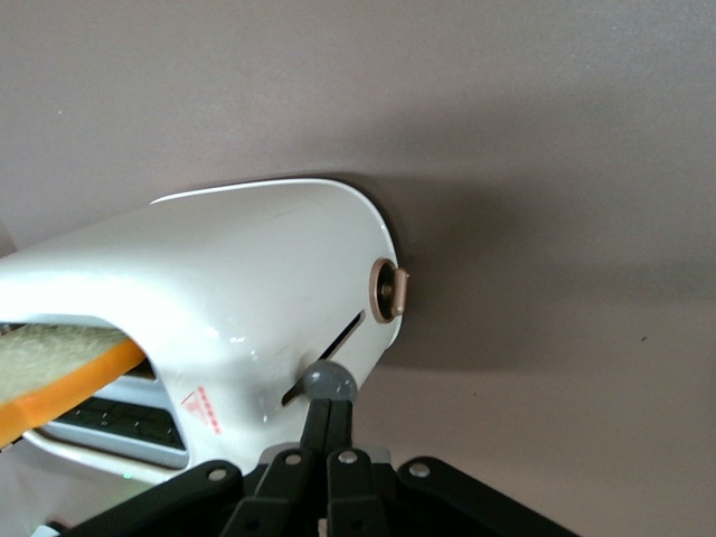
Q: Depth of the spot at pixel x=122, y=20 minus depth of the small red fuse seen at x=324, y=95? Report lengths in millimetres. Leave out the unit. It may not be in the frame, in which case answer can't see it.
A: can't see it
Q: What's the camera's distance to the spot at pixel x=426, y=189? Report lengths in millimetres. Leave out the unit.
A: 271
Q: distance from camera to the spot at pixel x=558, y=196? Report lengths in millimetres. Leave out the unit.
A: 242
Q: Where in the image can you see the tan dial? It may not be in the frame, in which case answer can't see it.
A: x=386, y=291
